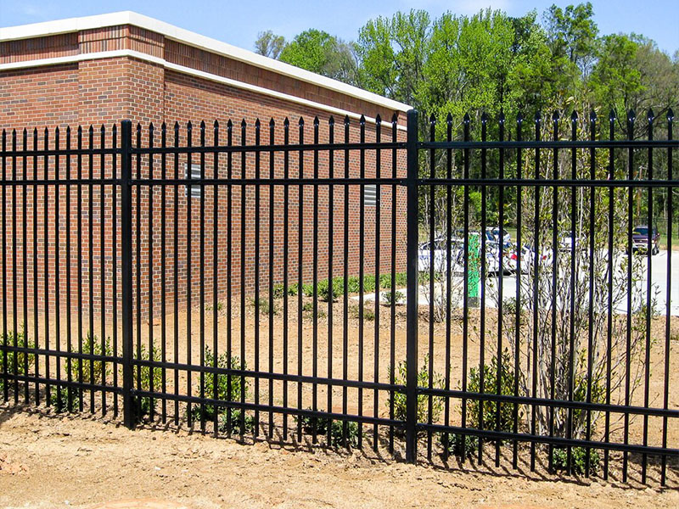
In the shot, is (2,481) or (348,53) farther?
(348,53)

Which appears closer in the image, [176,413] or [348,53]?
[176,413]

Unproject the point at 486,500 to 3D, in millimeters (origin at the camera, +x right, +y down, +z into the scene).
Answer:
(875, 1465, 4145)

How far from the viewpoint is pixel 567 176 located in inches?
231

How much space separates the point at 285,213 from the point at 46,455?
247cm

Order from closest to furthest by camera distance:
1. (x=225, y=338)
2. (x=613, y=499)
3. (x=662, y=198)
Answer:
(x=613, y=499)
(x=225, y=338)
(x=662, y=198)

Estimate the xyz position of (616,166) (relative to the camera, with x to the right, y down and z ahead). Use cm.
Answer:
(235, -74, 590)

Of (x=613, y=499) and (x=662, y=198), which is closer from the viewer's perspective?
(x=613, y=499)

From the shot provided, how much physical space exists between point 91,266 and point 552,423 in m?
3.41

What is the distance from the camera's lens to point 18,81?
484 inches

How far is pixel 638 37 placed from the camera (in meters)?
46.5

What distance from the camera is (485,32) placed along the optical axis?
1593 inches

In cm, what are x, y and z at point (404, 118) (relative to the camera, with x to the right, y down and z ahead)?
(187, -393, 2009)

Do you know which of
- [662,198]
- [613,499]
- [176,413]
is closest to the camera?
[613,499]

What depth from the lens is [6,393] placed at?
20.3ft

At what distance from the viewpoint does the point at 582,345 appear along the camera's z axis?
9.86m

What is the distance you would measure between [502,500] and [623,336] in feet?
19.8

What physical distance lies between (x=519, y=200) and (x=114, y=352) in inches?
128

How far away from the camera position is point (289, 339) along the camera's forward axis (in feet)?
32.9

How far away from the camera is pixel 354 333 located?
10.7 meters

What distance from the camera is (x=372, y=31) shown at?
1658 inches

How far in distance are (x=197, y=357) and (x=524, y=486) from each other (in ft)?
16.6

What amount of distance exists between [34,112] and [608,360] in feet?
36.1
